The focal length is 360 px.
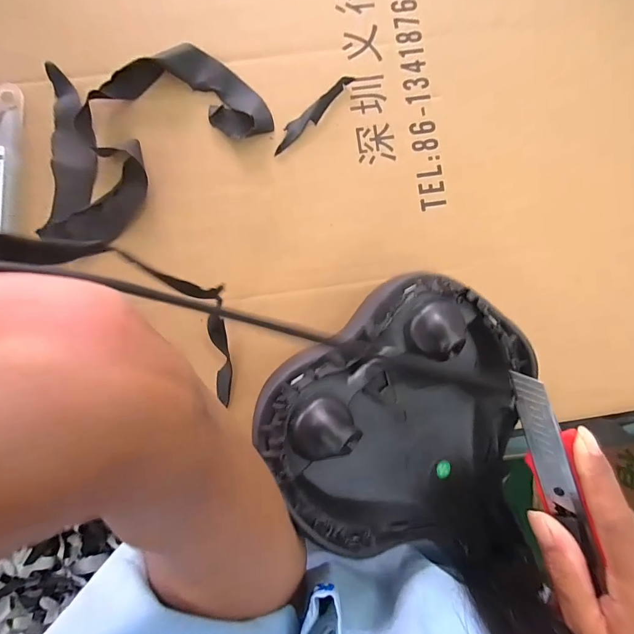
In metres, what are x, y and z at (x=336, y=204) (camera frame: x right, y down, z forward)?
(0.015, -0.083, 0.271)

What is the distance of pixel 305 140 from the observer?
27.0cm

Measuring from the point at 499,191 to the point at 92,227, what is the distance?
0.631 metres

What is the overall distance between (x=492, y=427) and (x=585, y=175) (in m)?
0.490

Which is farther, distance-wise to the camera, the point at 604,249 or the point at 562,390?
the point at 562,390

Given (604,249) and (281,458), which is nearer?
(281,458)

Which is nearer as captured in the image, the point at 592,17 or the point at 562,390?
the point at 592,17

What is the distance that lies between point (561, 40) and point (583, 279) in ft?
1.066

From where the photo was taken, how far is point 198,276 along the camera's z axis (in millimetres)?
245

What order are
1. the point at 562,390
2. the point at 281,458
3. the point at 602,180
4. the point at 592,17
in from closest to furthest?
1. the point at 281,458
2. the point at 592,17
3. the point at 602,180
4. the point at 562,390

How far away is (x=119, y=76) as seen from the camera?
0.259 meters

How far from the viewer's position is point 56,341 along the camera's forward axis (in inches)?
2.81

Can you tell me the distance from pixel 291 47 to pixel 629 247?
0.500 m

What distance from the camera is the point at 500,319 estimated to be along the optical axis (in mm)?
227

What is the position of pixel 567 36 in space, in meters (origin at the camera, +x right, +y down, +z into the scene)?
(0.326, -0.366, 0.485)

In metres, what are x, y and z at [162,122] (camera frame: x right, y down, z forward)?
(-0.111, -0.139, 0.265)

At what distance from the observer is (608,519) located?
0.595ft

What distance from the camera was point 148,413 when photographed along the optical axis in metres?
0.078

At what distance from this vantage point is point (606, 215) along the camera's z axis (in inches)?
20.16

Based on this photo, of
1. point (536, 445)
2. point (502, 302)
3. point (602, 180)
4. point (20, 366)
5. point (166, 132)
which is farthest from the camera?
point (502, 302)

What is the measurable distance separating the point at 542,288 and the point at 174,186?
59.1 cm

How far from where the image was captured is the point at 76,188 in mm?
260

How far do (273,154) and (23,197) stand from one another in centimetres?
17.6
